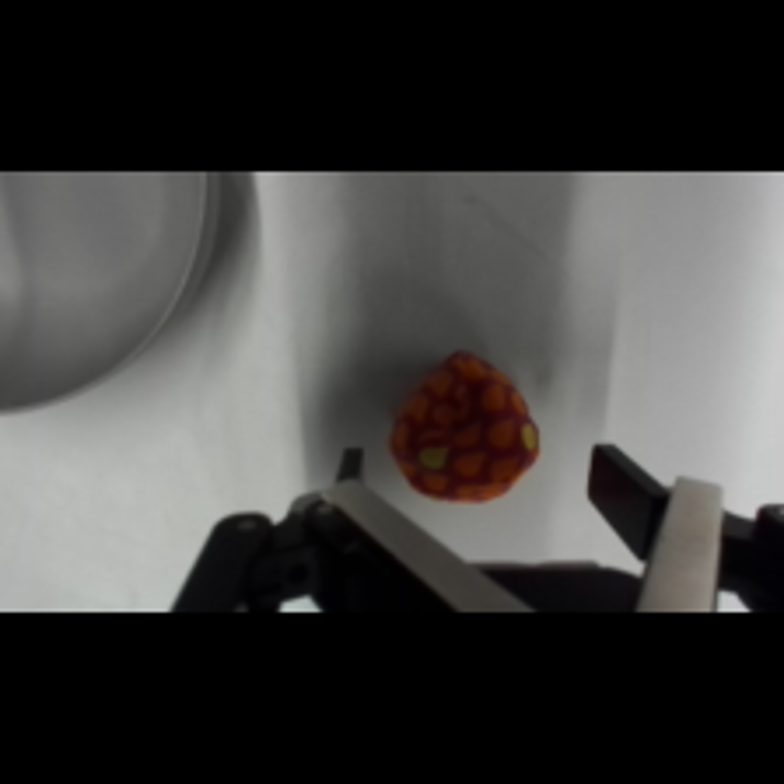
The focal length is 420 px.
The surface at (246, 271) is 0.0 centimeters above the table.
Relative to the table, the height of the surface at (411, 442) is 4.9 centimeters.
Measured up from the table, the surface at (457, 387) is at 4.6 centimeters.
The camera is 21.0 centimeters above the table.
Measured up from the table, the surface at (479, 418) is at 5.3 centimeters.
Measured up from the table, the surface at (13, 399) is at 5.5 centimeters.
